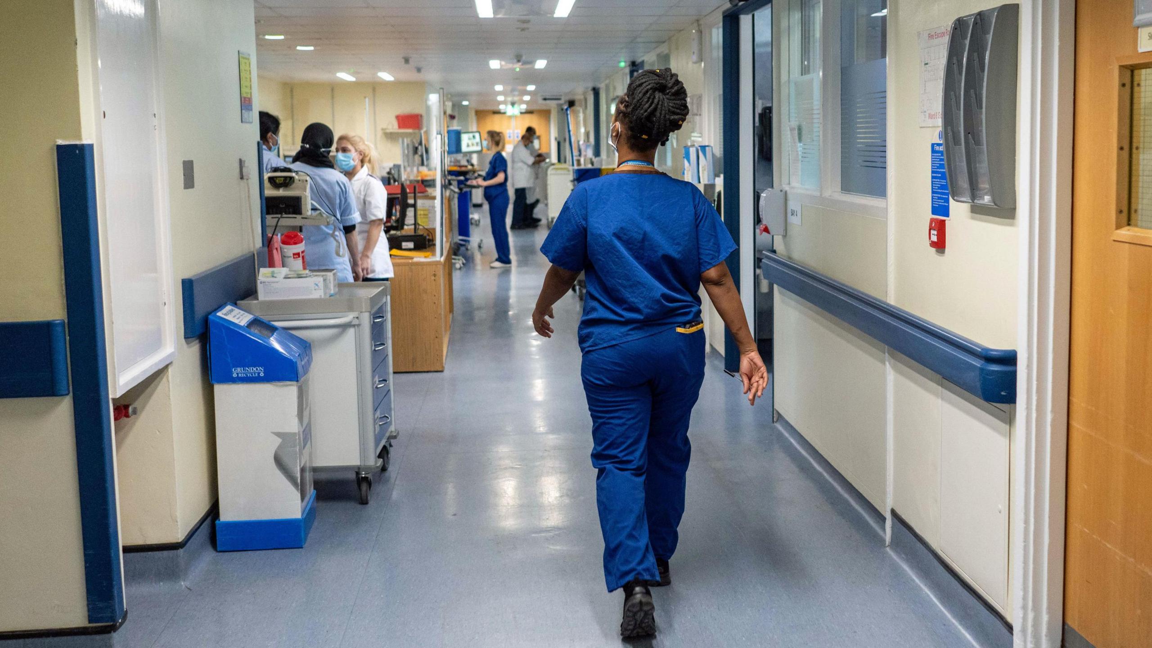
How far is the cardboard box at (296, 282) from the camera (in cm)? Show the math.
Opposite edges: (256, 283), (336, 283)
True size ≈ 29.3 cm
Apparent size = 336 - 256 = 80 px
Focal length ≈ 1020 px
Distance = focal length × true size / apparent size = 1020 × 29.3 / 80 = 373.6 cm
